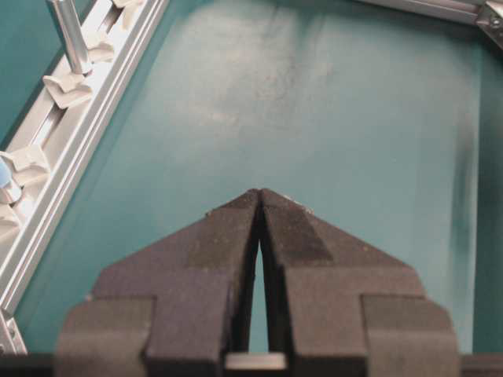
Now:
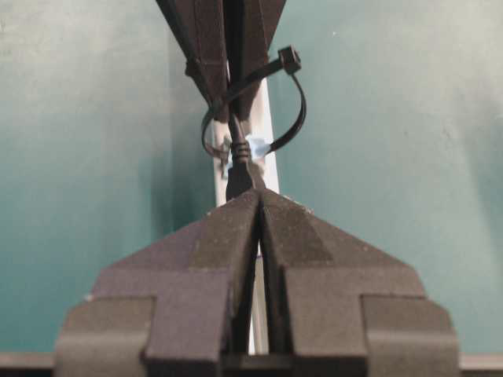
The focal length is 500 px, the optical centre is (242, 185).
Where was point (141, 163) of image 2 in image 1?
[447, 228]
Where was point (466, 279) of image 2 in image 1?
out of view
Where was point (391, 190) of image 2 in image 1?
out of view
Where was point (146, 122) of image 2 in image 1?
[455, 191]
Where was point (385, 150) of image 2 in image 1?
out of view
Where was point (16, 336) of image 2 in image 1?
hidden
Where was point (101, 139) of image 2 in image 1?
[411, 194]
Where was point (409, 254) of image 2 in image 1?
out of view
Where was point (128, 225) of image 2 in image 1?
[431, 284]
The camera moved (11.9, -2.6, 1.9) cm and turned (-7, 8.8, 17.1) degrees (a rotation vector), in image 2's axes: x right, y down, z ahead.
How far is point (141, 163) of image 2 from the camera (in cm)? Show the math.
In image 1: (447, 228)
Lens distortion: small
Without the rotation = (447, 228) rotated by (7, -8.8, -17.1) degrees = (358, 119)
Shift in x = 358 − 141 = 217 px
Pixels from centre = 358 − 242 = 116 px
Depth = (focal length × move right − pixels from centre × move ahead) ÷ shift = (500 × 11.9 − 116 × 1.9) ÷ 217 = (5950 − 220.4) ÷ 217 = 5729.6 ÷ 217 = 26.4 cm
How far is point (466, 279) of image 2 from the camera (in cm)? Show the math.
In image 1: out of view, so can't triangulate
Depth by eye ≈ 24.9 cm
